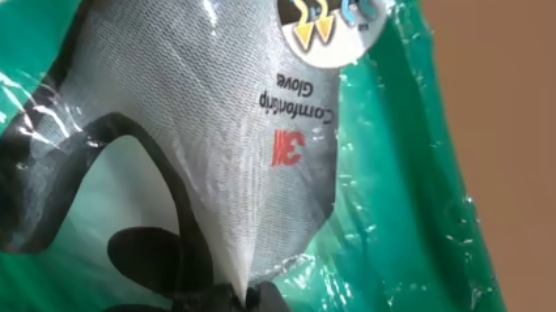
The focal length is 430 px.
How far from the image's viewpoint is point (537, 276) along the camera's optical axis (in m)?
0.526

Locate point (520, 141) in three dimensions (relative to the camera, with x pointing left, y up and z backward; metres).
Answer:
(-0.264, 0.016, -0.482)

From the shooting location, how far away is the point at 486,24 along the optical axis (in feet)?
1.488

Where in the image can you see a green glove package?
(219, 154)

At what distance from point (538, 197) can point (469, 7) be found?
0.226 m

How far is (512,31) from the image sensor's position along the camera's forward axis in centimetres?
44.6

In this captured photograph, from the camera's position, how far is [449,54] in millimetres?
477

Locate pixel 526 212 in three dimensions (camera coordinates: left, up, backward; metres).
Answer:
(-0.284, -0.065, -0.506)

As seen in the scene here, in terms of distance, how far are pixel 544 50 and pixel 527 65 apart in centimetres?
2.0

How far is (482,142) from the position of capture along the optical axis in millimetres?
499

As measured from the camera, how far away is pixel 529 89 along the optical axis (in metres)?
0.460

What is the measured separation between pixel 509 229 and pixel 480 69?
19.4 cm

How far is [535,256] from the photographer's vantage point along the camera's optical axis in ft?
1.704

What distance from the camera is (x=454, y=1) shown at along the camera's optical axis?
1.498 ft
